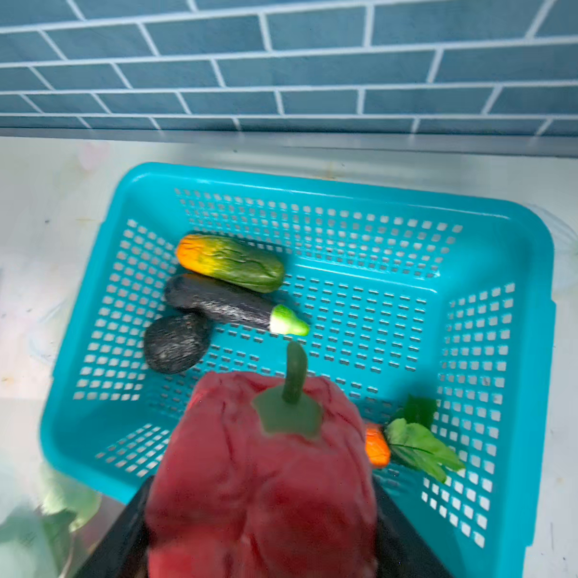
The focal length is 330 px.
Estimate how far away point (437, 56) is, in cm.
29.2
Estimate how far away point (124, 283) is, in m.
0.325
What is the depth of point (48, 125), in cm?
52.5
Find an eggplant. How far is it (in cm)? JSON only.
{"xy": [229, 305], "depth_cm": 33.3}
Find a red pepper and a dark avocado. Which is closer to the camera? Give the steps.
Red pepper: pixel (258, 465), depth ≈ 7.2 cm
Dark avocado: pixel (177, 342), depth ≈ 31.9 cm
Compare the depths: 7.2 < 31.9
Closer to the camera: red pepper
